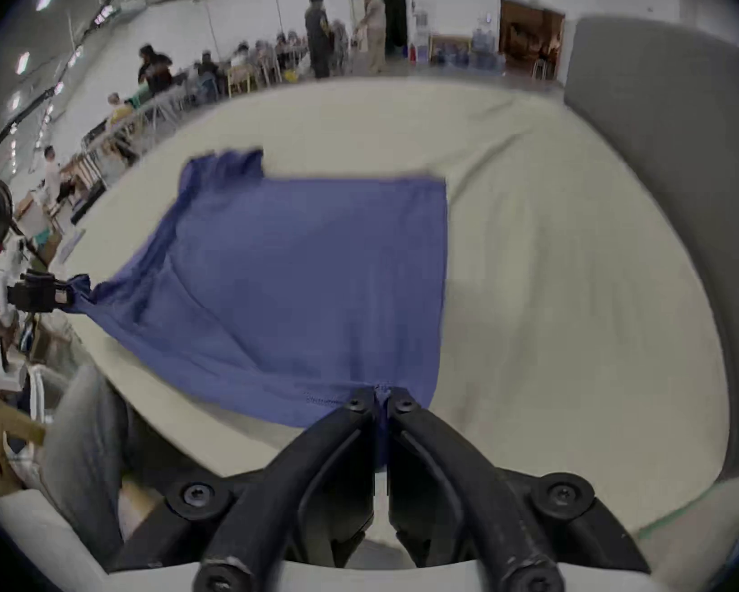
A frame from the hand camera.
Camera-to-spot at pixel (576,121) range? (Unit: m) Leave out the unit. 0.586
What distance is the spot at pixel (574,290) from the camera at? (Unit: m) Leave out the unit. 0.242
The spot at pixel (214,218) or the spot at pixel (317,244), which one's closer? spot at pixel (317,244)
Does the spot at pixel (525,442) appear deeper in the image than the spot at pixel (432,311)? Nope.
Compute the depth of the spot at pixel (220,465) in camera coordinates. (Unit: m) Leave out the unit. 0.186
